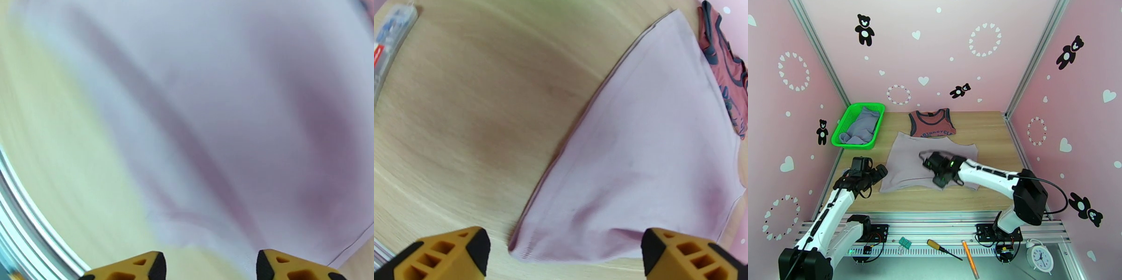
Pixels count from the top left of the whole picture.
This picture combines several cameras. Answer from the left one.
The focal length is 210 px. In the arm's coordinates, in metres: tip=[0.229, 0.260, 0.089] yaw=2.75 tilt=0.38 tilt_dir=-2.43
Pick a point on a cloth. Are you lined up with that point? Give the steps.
Cloth: at (241, 123)
Going straight down, the gripper lands at: (191, 200)
Gap right in the picture ≈ 0.041 m
Gap up in the picture ≈ 0.063 m
Picture right, in the arm's axes = (cos(yaw), sin(yaw)) = (cos(2.75), sin(2.75)) = (-0.924, 0.382)
Picture up, in the arm's axes = (-sin(yaw), cos(yaw)) = (-0.382, -0.924)
Move = gap right × picture right + gap up × picture up = 0.041 × (-0.924, 0.382) + 0.063 × (-0.382, -0.924) = (-0.062, -0.043) m
New position = tip + move = (0.229, 0.260) + (-0.062, -0.043) = (0.167, 0.217) m
Distance to move = √((-0.062)² + (-0.043)²) = 0.075 m
Lined up (within 0.02 m)? 0.075 ≥ 0.02, so no
